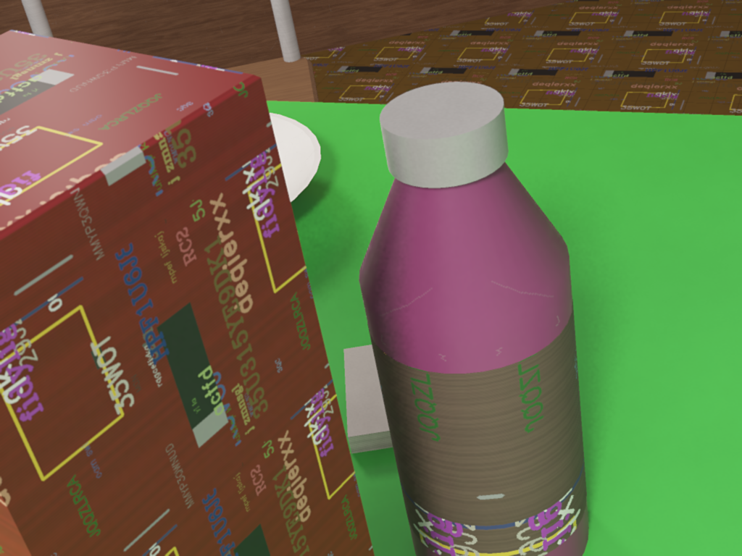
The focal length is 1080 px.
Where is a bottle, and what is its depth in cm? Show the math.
Location: (474, 337)
Edges: (368, 330), (573, 314)
Size in the image = √((573 - 368)² + (330 - 314)²) = 206 px
Physical size ≈ 5.3 cm
Distance from the camera = focal length · physical size / size in the image = 1080 · 5.3 / 206 = 27.8 cm
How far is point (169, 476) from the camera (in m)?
0.18
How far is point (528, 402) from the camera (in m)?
0.28
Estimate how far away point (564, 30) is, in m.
2.86
